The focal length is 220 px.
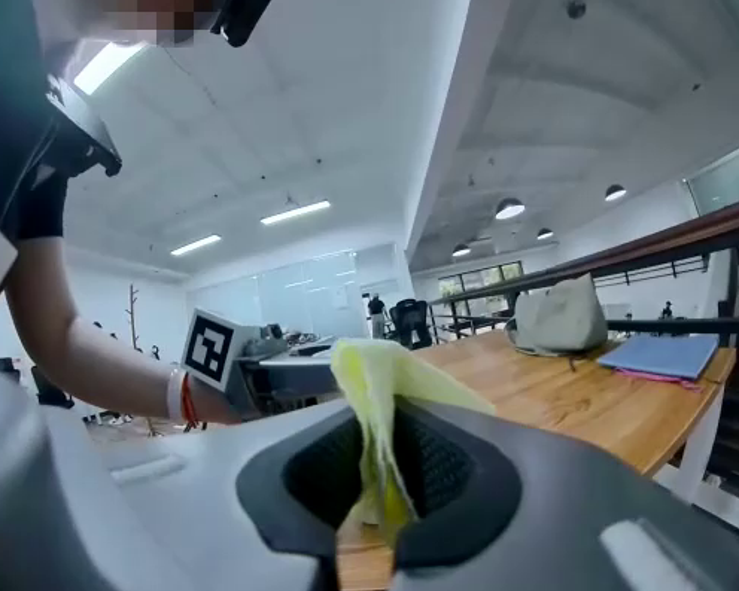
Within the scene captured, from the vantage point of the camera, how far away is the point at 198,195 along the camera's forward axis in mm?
3532

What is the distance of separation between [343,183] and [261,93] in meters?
2.36

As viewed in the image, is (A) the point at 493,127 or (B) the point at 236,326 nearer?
(B) the point at 236,326

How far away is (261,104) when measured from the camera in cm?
219.9

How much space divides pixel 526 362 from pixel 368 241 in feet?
14.26

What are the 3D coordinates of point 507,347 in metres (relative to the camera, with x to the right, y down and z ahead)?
(0.473, 0.184, 0.691)

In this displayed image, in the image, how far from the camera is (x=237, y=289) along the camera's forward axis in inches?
187.76

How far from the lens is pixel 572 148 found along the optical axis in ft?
10.77

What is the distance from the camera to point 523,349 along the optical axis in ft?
1.94

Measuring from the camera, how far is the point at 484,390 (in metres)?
0.45

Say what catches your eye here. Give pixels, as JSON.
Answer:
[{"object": "cloth", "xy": [382, 419]}]

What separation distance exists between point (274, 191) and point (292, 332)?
274.9cm

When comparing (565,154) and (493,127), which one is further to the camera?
(565,154)

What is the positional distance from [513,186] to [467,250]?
214.2 cm

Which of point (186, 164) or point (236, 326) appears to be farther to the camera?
point (186, 164)

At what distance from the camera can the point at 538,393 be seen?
353mm

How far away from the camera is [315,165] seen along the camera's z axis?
3.62m

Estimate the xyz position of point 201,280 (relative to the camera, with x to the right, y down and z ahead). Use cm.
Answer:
(-411.3, -33.9, 487.7)
